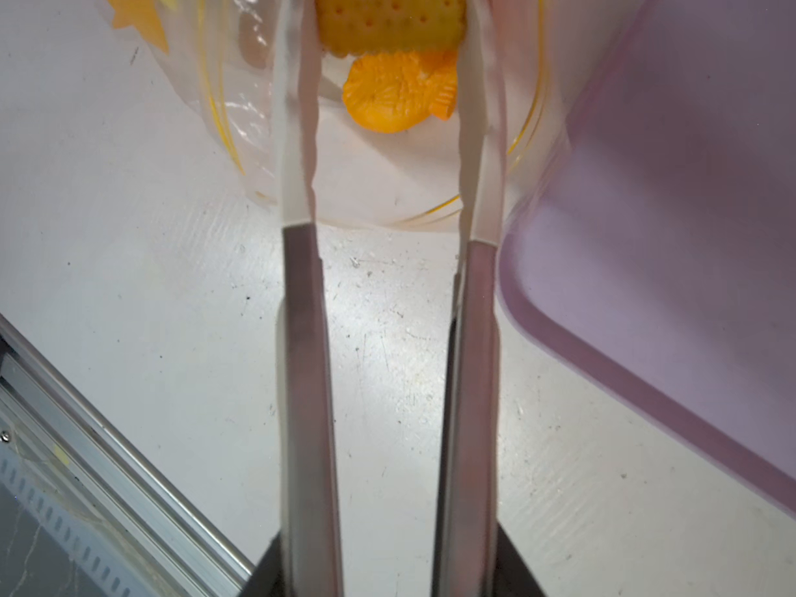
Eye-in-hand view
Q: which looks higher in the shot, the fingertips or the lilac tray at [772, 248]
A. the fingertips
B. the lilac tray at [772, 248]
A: B
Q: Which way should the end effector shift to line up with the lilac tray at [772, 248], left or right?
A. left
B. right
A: B
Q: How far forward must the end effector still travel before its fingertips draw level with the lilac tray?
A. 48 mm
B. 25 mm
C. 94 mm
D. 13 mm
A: C
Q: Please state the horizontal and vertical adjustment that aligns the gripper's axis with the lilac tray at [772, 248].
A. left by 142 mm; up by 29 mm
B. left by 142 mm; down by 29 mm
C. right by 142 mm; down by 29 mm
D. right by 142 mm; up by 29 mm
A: D
